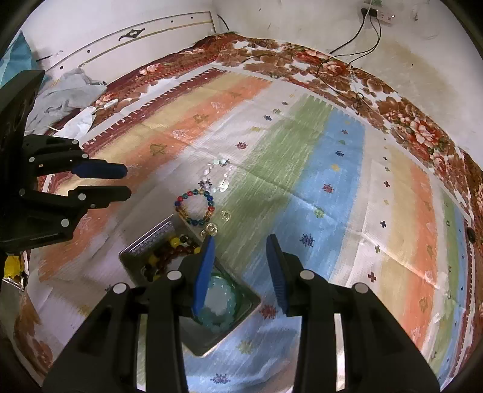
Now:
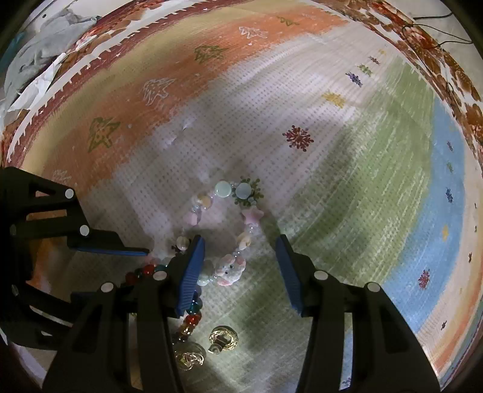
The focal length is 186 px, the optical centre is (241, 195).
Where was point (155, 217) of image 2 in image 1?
[192, 174]
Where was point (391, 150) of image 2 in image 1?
[285, 142]
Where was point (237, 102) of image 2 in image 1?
[216, 137]
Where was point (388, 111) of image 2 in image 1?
[284, 127]
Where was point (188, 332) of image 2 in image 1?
[209, 214]
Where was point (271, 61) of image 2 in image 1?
[227, 119]
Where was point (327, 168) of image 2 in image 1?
[253, 152]
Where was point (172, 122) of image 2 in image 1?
[192, 145]
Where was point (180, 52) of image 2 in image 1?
[186, 117]
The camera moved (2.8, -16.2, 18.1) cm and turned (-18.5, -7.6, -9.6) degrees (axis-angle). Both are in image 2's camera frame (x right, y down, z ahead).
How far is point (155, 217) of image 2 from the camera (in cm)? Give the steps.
In image 1: (192, 174)
Lens distortion: too large to triangulate
Depth ≈ 11.6 cm
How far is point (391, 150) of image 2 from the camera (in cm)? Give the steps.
In image 1: (285, 142)
Lens distortion: too large to triangulate
Depth ≈ 12.8 cm
